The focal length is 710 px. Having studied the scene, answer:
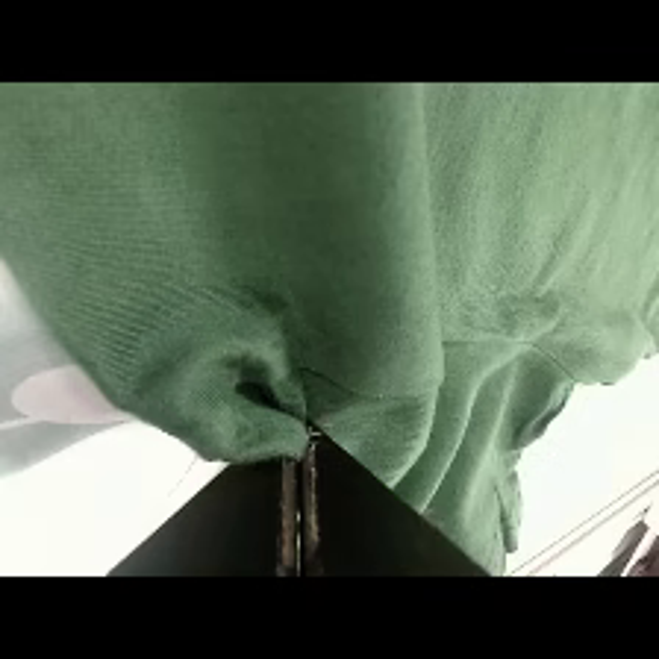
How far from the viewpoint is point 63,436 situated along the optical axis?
0.14 m

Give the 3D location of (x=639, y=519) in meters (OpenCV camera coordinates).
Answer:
(0.270, 0.145, 0.572)

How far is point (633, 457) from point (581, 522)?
2.28 inches

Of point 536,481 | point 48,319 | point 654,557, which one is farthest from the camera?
point 654,557

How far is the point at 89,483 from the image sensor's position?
0.15 meters

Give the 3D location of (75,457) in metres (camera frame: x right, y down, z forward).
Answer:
(-0.048, 0.024, 0.147)

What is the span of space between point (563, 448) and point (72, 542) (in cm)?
27.5

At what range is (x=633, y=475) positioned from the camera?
1.632 feet

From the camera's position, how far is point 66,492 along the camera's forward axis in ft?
0.49

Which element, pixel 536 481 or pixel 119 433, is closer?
pixel 119 433

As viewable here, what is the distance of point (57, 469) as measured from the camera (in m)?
0.15

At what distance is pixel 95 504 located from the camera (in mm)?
158

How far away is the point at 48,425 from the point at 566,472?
320 millimetres

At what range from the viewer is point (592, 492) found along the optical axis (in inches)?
17.53

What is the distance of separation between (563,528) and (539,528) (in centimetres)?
4.4

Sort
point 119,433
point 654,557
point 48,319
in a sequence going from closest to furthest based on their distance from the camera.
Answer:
point 48,319, point 119,433, point 654,557

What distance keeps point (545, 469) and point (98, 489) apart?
0.27 meters

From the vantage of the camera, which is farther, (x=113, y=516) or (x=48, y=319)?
(x=113, y=516)

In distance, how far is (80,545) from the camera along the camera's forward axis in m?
0.16

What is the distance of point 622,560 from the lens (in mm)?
600

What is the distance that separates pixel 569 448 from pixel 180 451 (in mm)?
264

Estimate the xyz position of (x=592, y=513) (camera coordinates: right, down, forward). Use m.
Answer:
(0.191, 0.115, 0.471)
